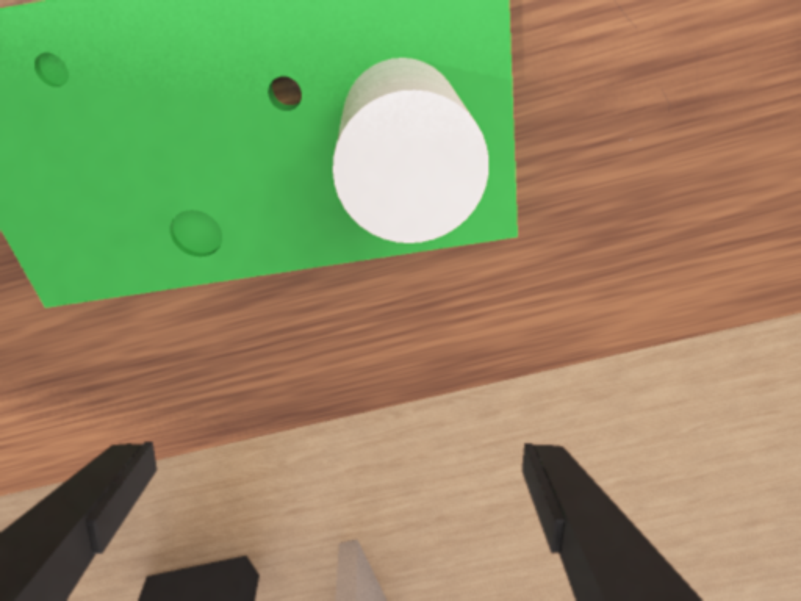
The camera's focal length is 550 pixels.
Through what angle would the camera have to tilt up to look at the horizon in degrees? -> 59
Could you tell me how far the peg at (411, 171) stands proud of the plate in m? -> 0.06
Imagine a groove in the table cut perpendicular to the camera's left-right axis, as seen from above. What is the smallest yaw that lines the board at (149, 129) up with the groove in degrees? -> 86
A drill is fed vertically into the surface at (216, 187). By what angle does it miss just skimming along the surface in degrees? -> 90
